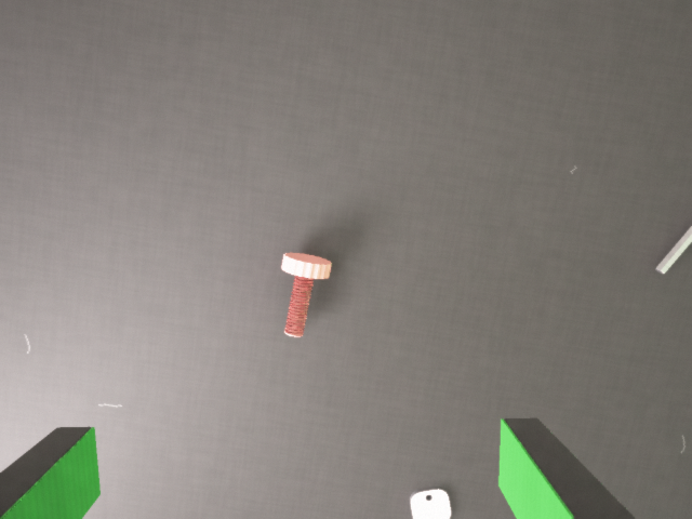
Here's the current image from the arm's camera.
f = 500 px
Point 138,30 is positioned to the gripper's left.
Point 182,228 is positioned to the gripper's left.
To line up on point 182,228, the camera view shows the gripper should go up.
In the left-right direction, point 334,350 is displaced from the claw by 0.8 centimetres to the right.
In the eye-in-hand camera, the up/down gap between the gripper's aim and the bolt is 2.0 centimetres up.
The gripper, to aim squarely at point 138,30, must move in the image up.
